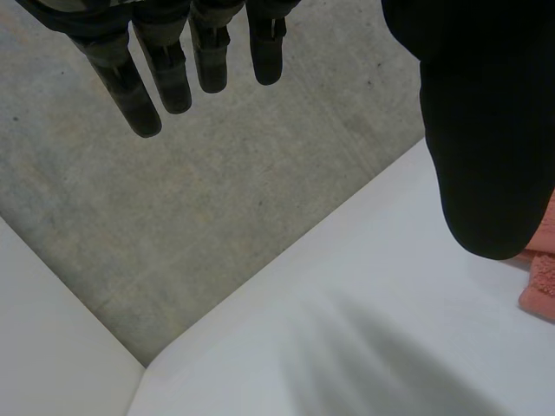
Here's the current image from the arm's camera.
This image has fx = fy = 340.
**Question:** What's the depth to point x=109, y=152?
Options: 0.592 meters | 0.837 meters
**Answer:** 0.592 meters

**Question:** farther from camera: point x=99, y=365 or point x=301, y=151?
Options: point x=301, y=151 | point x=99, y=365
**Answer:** point x=301, y=151

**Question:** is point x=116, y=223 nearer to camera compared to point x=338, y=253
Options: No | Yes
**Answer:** No

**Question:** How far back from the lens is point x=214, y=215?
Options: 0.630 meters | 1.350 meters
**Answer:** 0.630 meters

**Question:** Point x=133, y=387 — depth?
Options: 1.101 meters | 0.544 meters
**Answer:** 0.544 meters

